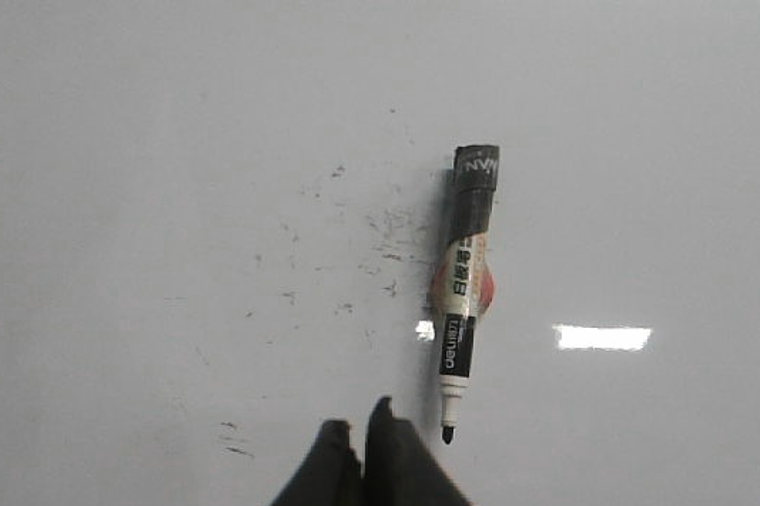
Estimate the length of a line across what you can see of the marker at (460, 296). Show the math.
Actual size ≈ 12.0 cm
Endpoints: (442, 402), (488, 146)
Size in pixels = √((488 − 442)² + (402 − 146)²) = 260 px
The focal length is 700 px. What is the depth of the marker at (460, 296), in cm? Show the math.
Distance = focal length × actual size / size in pixels = 700 × 12.0 / 260 = 32.3 cm
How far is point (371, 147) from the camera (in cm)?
35.2
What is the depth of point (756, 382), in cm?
34.3
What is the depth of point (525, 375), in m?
0.343
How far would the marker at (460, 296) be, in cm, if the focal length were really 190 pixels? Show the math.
Distance = focal length × actual size / size in pixels = 190 × 12.0 / 260 = 8.8 cm
